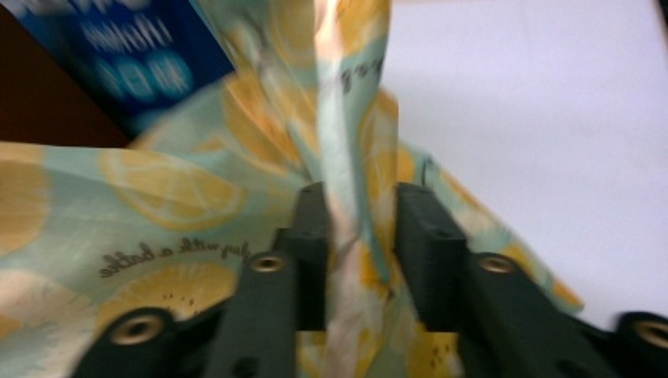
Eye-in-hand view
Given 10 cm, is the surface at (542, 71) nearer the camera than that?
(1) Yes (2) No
2
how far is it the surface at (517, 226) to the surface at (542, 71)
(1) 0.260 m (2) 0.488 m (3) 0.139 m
3
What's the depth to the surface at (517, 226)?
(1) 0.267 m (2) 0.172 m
2
